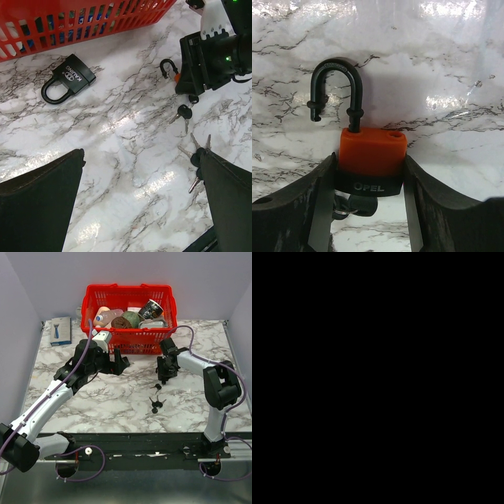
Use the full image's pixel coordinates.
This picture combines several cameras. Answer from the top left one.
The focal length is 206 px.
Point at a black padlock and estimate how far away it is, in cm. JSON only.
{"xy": [68, 79], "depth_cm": 33.6}
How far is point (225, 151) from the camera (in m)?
0.458
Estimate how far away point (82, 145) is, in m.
0.352
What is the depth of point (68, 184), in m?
0.121
